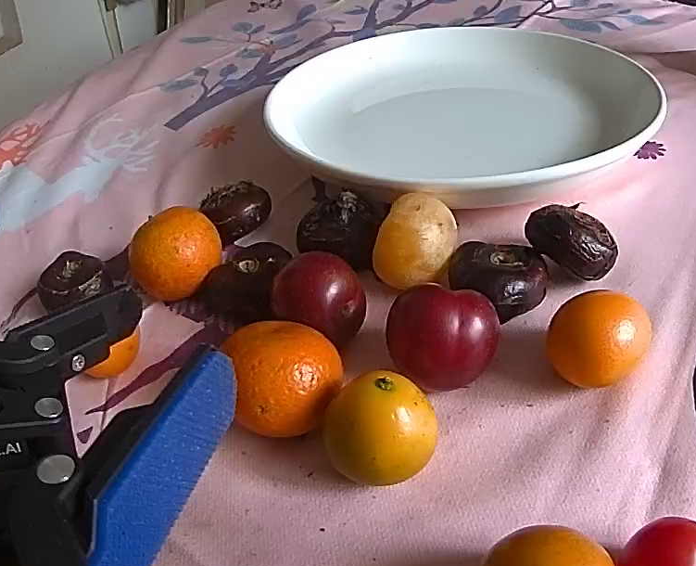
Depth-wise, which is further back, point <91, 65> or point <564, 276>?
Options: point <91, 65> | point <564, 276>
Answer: point <91, 65>
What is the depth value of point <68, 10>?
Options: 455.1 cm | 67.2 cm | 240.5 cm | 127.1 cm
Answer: 127.1 cm
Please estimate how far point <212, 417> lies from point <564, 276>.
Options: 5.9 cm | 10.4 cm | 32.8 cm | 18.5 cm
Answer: 18.5 cm
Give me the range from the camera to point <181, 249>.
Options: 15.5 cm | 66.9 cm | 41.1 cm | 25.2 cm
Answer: 25.2 cm
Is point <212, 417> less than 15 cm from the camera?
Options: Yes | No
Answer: Yes
